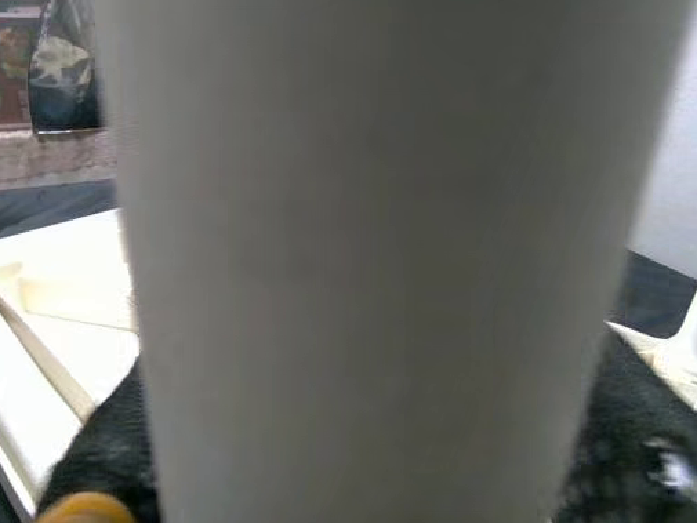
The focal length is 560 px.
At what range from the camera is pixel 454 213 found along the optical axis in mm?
46

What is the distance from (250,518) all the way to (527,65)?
0.171 feet

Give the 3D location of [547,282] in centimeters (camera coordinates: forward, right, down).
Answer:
(5.1, 1.8, 0.2)

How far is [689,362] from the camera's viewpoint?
0.363 metres

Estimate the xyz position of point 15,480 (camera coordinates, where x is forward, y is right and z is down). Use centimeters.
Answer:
(25.2, -15.6, 10.3)

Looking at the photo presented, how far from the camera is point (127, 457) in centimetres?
6.6

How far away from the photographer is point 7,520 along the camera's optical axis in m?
0.274

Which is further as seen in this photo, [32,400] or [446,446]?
[32,400]

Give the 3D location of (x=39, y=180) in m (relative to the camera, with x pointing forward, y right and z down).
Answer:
(0.986, -0.566, -0.149)

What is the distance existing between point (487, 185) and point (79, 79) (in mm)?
1103

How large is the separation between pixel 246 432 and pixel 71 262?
1.496 feet

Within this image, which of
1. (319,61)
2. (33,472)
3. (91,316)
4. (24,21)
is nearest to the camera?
(319,61)

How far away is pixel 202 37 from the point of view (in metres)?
0.044

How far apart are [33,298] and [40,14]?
0.744 m

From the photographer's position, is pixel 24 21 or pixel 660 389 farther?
pixel 24 21

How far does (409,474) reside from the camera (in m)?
0.056

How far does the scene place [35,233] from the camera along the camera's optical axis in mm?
480

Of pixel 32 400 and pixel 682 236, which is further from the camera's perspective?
pixel 682 236

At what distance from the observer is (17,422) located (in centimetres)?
28.1

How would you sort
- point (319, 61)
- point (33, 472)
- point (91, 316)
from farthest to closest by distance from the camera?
1. point (91, 316)
2. point (33, 472)
3. point (319, 61)

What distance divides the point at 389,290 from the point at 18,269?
46.8 centimetres

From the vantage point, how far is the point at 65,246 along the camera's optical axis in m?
0.473
